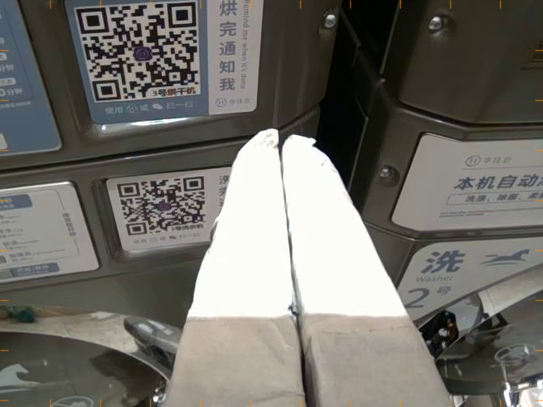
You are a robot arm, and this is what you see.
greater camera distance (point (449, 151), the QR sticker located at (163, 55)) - Point (449, 151).
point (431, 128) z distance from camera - 15 inches.
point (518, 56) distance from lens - 13 inches.
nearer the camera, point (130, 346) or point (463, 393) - Point (130, 346).
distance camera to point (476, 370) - 31 inches.
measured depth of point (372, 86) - 16 inches.
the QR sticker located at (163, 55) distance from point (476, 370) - 27 inches.
